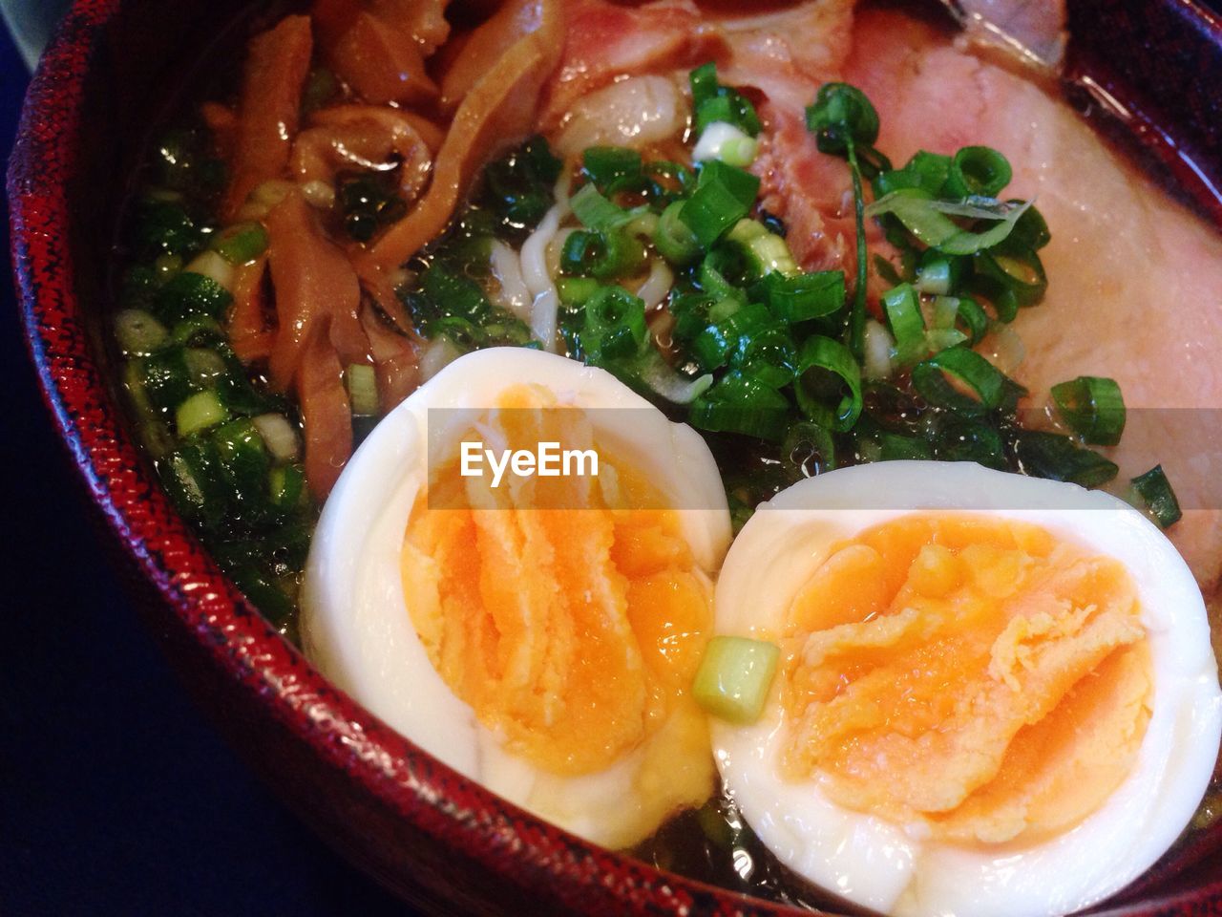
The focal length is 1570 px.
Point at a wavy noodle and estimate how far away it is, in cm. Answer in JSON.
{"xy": [544, 270], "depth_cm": 19.5}
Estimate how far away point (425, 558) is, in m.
0.16
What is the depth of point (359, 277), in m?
0.19
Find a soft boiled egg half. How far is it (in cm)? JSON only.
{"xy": [529, 589], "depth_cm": 15.6}
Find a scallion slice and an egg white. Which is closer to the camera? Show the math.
Scallion slice: at (942, 223), depth ≈ 19.7 cm
Egg white: at (379, 601), depth ≈ 15.4 cm
Depths: 15.4 < 19.7
Closer to the camera: egg white
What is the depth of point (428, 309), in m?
0.19
